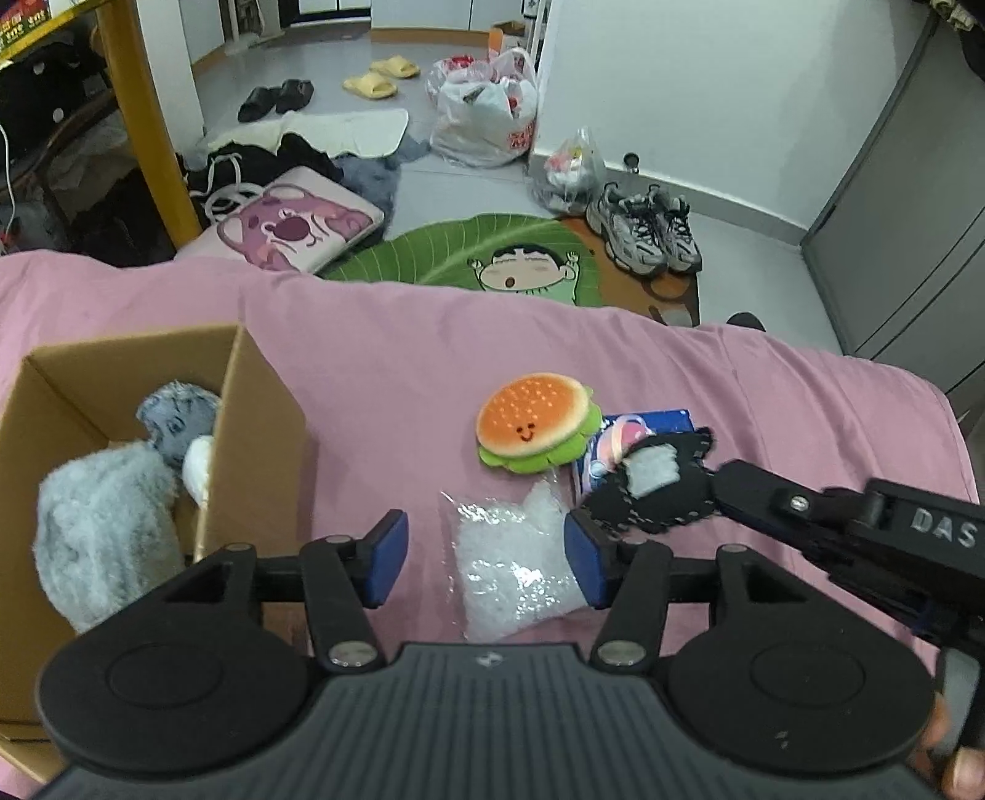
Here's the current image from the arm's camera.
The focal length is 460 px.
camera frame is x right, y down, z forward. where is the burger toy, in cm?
(2.3, 0.6, 20.3)
